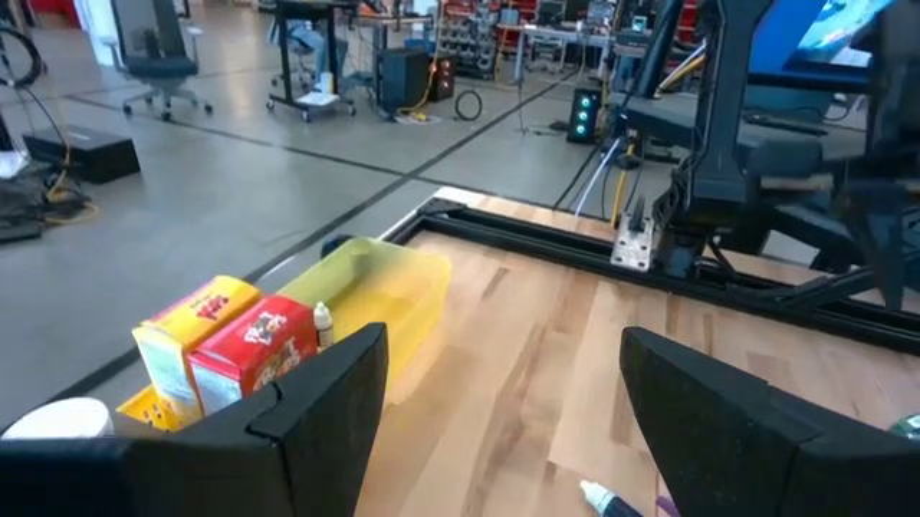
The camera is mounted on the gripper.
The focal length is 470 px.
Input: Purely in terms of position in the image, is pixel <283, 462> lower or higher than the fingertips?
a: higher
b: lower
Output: b: lower
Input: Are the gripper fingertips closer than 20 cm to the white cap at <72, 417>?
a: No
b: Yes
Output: a: No
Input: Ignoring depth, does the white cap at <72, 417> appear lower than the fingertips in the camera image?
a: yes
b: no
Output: a: yes
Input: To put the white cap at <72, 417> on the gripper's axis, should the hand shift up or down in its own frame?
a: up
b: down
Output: b: down
